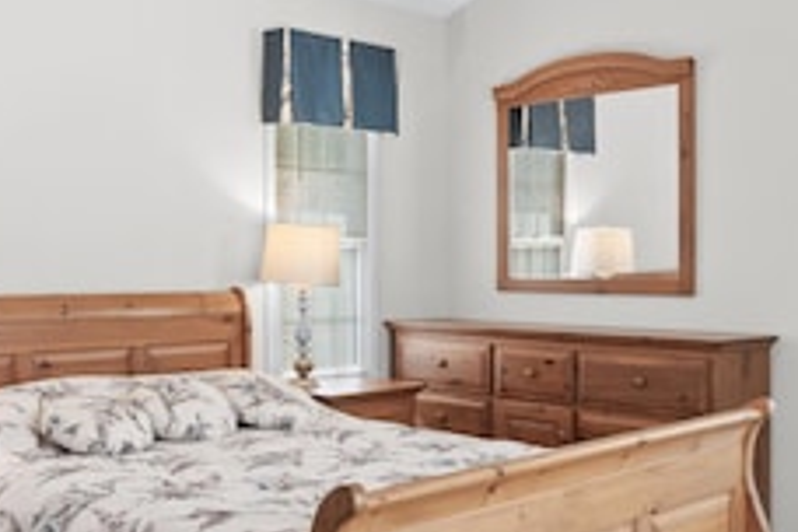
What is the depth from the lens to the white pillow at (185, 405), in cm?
395.5
